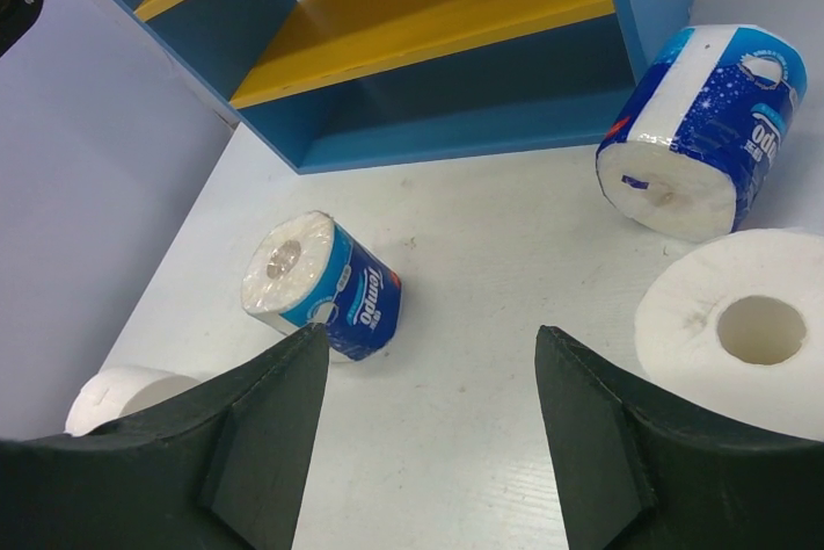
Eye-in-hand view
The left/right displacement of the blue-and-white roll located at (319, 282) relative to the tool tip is 95 mm to the left.
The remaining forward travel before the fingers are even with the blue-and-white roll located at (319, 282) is 173 mm.
